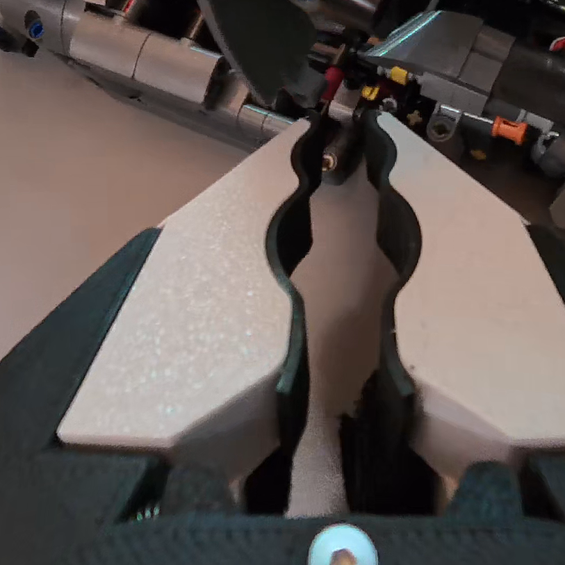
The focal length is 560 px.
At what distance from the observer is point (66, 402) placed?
0.07m

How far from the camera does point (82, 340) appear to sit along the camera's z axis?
8.1cm

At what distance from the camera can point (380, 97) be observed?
144 mm

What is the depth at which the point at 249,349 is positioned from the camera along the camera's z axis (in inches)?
3.04

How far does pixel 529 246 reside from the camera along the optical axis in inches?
3.41

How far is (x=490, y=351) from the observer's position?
2.89 inches

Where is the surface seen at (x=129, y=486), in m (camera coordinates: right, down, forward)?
(-0.015, 0.020, 0.066)

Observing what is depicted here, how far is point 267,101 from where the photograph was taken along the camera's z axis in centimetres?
12.7

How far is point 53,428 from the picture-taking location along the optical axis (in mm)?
72

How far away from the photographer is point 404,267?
0.10 meters
